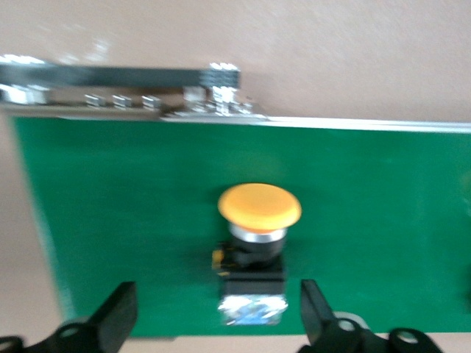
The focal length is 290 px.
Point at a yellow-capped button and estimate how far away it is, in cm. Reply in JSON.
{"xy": [262, 209], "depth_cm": 14.8}
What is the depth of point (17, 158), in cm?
21.9
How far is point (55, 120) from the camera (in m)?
0.14
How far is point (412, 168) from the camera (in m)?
0.16
